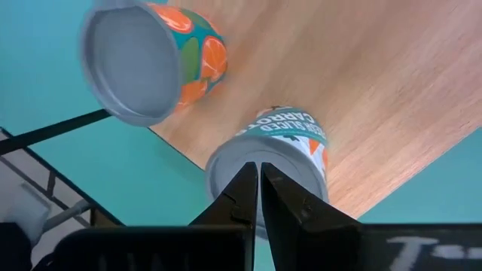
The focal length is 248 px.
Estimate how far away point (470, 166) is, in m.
0.178
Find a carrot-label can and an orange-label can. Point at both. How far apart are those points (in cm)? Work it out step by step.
Carrot-label can: pixel (282, 147), depth ≈ 11.8 cm
Orange-label can: pixel (143, 64), depth ≈ 13.1 cm
Offset in the image plane ≈ 8.4 cm
Depth offset = 13.1 − 11.8 = 1.3 cm
Total distance = √(offset in the image plane² + depth offset²) = √(8.4² + 1.3²) = 8.5 cm
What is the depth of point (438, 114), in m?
0.139
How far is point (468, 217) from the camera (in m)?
0.191
